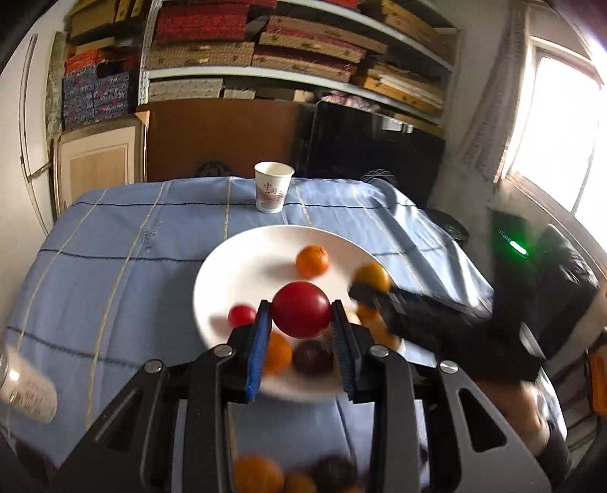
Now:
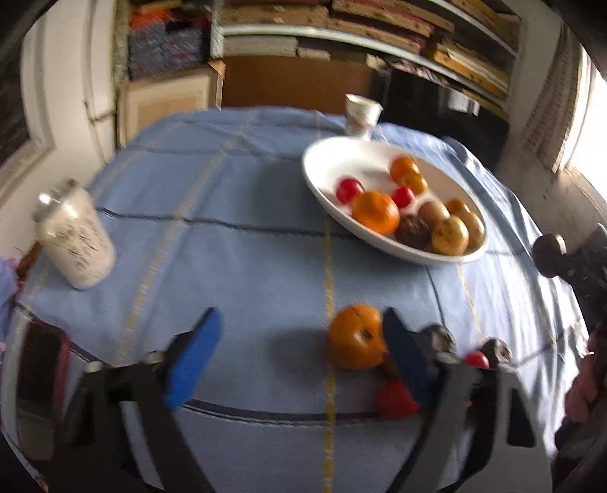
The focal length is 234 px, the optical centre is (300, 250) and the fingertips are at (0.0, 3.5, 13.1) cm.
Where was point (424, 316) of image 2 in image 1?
[326, 441]
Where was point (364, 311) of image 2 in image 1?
[256, 464]
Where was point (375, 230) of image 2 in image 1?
[268, 374]
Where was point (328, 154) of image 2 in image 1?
[225, 260]
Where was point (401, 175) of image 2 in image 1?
[306, 271]
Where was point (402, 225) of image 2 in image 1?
[299, 356]
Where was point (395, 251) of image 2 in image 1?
[290, 398]
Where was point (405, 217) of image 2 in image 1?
[304, 346]
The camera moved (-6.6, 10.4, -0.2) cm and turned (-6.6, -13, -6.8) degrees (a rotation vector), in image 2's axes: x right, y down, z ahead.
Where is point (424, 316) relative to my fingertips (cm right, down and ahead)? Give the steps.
Same point in image 1: (326, 441)
Lens distortion: too large to triangulate
Depth by eye ≈ 18.0 cm
Right of the camera ≈ 11.0 cm
Down from the camera ≈ 5.9 cm
From the fingertips = (right, down, depth) − fingertips = (11.0, 5.9, 18.0) − (0.0, 3.5, 13.1) = (11.0, 2.4, 4.9) cm
Would the fingertips close on that exact spot? no
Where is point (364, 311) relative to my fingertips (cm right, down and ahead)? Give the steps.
Same point in image 1: (256, 464)
Lens distortion: too large to triangulate
Depth by eye ≈ 13.9 cm
Right of the camera ≈ 4.0 cm
Down from the camera ≈ 3.9 cm
From the fingertips = (right, down, depth) − fingertips = (4.0, 3.9, 13.9) − (0.0, 3.5, 13.1) = (4.0, 0.4, 0.8) cm
Would the fingertips close on that exact spot? maybe
